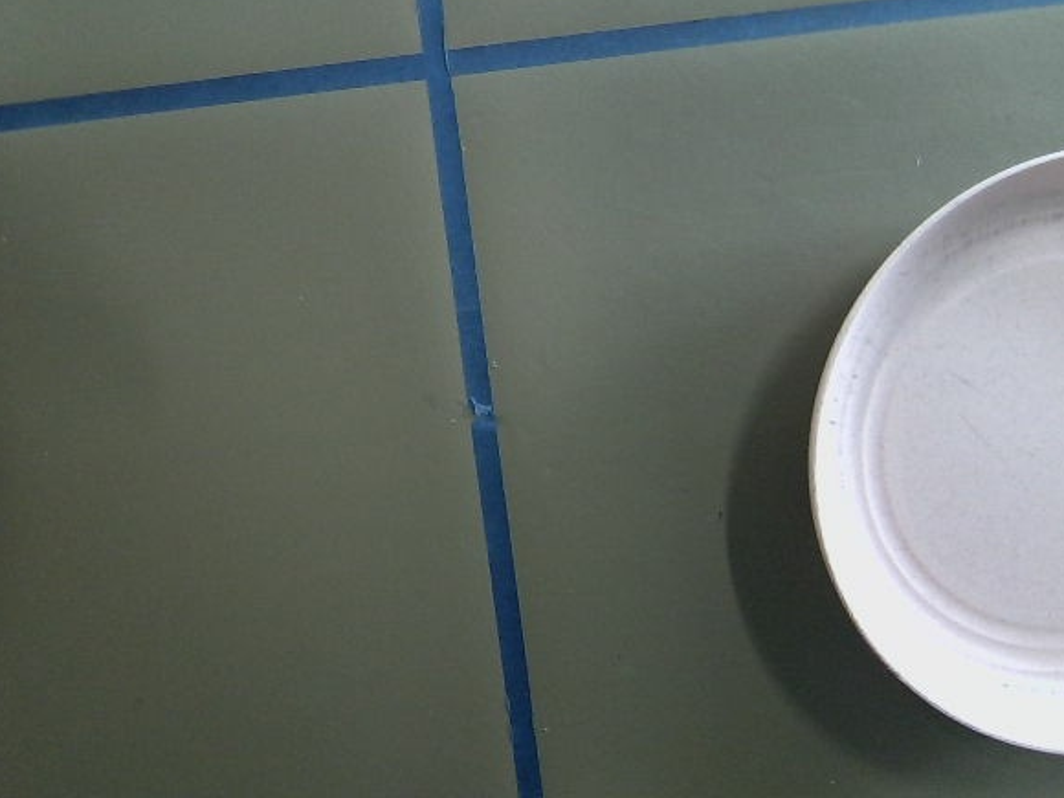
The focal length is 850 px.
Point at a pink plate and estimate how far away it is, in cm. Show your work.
Position in the image: (975, 487)
Edge pixels: (942, 208), (942, 710)
Apparent size = 710 - 208 = 502 px
Real size: about 18.3 cm
Distance from the camera = focal length * real size / apparent size = 850 * 18.3 / 502 = 31.0 cm
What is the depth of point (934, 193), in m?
0.331
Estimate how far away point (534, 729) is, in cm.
34.2
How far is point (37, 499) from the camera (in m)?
0.332
